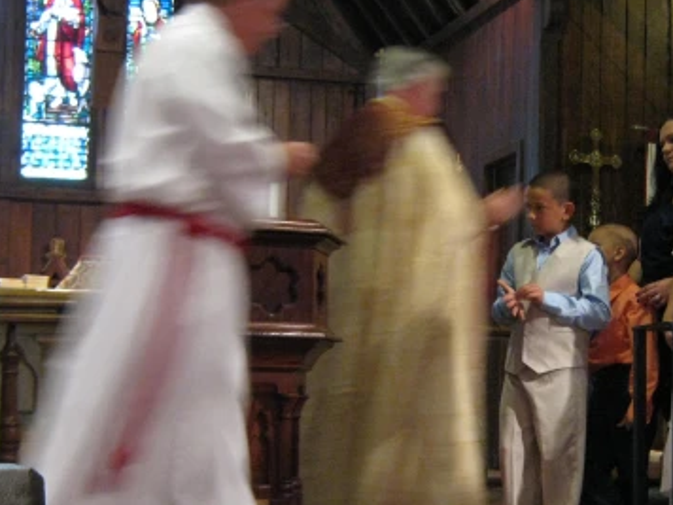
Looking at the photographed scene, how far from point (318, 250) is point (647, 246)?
5.71ft

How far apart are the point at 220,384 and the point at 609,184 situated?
6.64 metres

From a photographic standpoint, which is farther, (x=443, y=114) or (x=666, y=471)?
(x=443, y=114)

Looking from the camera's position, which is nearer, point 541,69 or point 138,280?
point 138,280

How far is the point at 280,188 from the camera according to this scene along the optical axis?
14.4 ft

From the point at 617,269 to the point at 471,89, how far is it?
239 inches

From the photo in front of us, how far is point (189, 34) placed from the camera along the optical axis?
3687 mm

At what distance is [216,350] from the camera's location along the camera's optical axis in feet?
12.1

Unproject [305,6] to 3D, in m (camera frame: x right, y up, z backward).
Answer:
(-0.28, 2.23, -13.61)

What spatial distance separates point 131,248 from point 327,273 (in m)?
1.22

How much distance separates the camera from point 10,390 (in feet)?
17.3

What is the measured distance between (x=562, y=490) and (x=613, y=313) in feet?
2.72

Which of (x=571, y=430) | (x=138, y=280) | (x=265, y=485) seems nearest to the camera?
(x=138, y=280)

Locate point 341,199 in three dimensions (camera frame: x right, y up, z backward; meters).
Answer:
(0.02, 0.17, -4.79)

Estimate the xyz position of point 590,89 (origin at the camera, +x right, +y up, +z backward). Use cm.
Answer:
(174, 111, -1006)

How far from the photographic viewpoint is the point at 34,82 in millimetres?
12981

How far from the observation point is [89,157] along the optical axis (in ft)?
42.9

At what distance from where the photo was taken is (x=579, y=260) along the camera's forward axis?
17.3 ft

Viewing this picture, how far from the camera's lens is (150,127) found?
364 cm

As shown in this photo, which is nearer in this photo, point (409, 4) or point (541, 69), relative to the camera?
point (541, 69)

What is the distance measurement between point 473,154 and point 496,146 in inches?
20.7

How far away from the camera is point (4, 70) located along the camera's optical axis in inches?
508

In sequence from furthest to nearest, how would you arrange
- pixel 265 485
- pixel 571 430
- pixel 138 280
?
pixel 571 430 → pixel 265 485 → pixel 138 280
